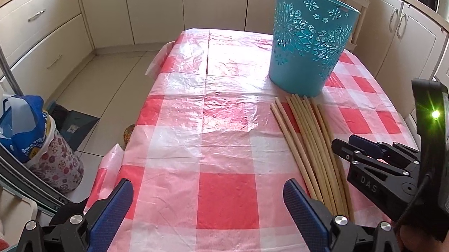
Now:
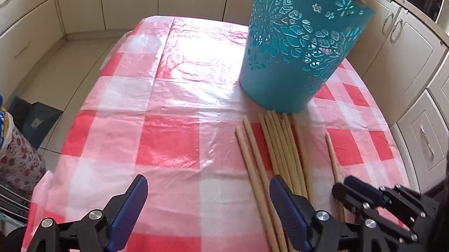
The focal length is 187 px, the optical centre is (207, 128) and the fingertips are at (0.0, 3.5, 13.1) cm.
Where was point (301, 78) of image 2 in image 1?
[313, 67]
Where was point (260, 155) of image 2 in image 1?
[290, 123]
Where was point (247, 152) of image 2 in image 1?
[281, 120]
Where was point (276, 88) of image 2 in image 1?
[296, 76]
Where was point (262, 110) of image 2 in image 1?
[288, 94]
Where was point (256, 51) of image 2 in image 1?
[280, 51]
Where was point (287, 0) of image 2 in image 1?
[297, 13]
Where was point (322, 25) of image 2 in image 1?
[321, 27]
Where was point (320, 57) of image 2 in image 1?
[324, 49]
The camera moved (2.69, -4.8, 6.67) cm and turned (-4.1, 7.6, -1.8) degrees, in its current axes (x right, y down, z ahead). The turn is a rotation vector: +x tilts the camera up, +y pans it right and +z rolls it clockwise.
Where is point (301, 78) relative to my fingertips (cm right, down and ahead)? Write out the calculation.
In image 1: (313, 67)
Lens distortion: too large to triangulate
Depth ≈ 16.4 cm
Right of the camera ≈ 9.4 cm
Down from the camera ≈ -5.0 cm
Offset = (right, down, depth) − fingertips = (9.4, -5.0, 16.4) − (0.0, 3.5, 13.1) = (9.4, -8.5, 3.3) cm
If I closed now, would that point be between the fingertips? no
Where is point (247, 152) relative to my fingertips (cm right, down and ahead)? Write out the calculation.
In image 1: (281, 120)
Lens distortion: small
Corrected for the turn = (281, 120) rotated by (4.1, -7.6, 1.8) degrees = (254, 109)
Shift in y = 109 − 152 = -43 px
Pixels from centre = 109 − 128 = -19 px
Depth = (focal length × move down − pixels from centre × move ahead) / shift = (187 × (-4.8) − (-19) × 6.67) / (-43) = (-897.6 − (-126.73)) / (-43) = -770.87 / (-43) = 17.9 cm
Right of the camera = (x − centre x) × depth / focal length = (247 − 207) × 17.9 / 187 = 3.8 cm
Down from the camera = (y − centre y) × depth / focal length = (152 − 128) × 17.9 / 187 = 2.3 cm
Offset = (right, down, depth) − fingertips = (3.8, 2.3, 17.9) − (0.0, 3.5, 13.1) = (3.8, -1.2, 4.8) cm
If I closed now, would that point be between the fingertips? no
